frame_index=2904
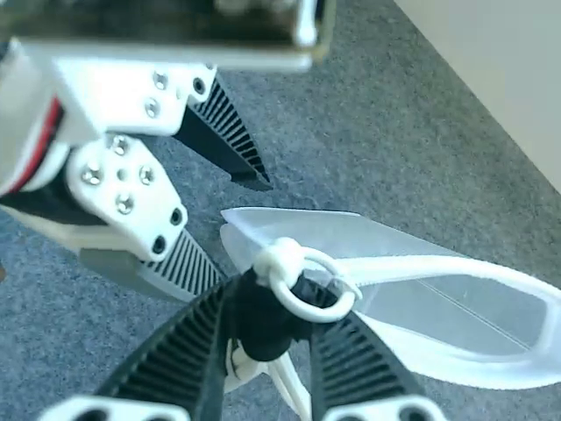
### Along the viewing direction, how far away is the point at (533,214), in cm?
Approximately 44 cm

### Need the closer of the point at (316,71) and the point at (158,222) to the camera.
The point at (158,222)

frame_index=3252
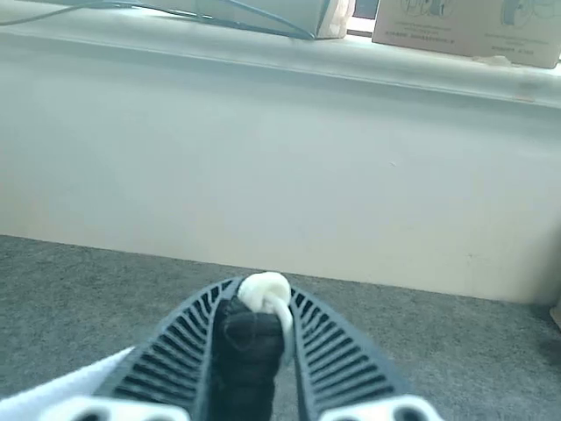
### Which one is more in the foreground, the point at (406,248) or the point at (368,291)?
The point at (368,291)

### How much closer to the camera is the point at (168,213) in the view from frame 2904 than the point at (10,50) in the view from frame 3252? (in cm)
24 cm

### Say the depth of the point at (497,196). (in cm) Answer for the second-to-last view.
Approximately 43 cm

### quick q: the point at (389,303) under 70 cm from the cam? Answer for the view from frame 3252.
Yes

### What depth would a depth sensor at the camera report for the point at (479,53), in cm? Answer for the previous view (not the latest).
Approximately 47 cm

